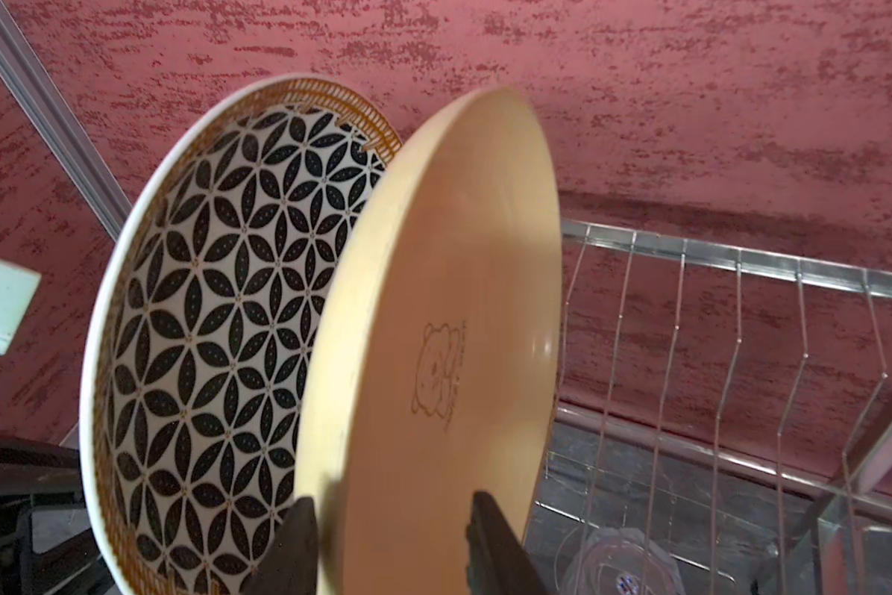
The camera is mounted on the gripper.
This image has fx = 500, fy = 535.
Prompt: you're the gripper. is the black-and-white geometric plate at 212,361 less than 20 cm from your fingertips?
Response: yep

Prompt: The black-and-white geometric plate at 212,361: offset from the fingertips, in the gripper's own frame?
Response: left: 6.6 cm, down: 4.2 cm and forward: 9.5 cm

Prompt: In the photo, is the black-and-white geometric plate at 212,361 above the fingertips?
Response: yep

